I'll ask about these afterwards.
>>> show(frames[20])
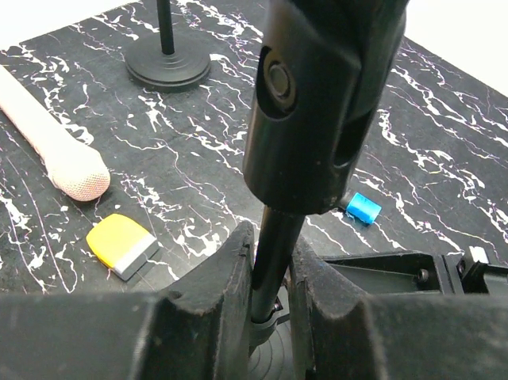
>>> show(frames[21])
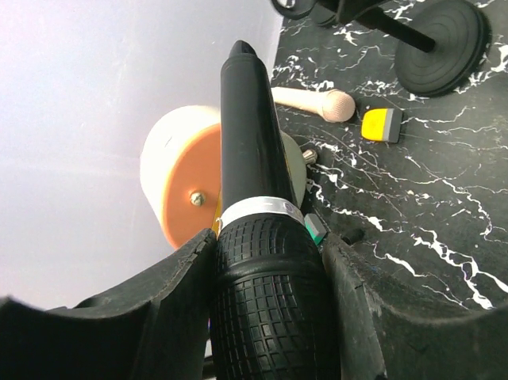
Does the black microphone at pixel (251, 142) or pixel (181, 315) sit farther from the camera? the black microphone at pixel (251, 142)
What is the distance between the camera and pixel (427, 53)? approx. 40.6 cm
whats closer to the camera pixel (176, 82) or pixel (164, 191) pixel (164, 191)
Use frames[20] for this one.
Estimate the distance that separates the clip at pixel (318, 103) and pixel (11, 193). approx. 37.3 cm
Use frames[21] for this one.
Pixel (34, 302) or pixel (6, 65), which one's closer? pixel (6, 65)
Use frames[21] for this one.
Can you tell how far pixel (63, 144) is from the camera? approx. 62.2 cm
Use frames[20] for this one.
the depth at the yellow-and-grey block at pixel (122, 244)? approx. 30.8 cm
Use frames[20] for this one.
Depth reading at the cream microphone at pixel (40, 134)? approx. 34.7 cm
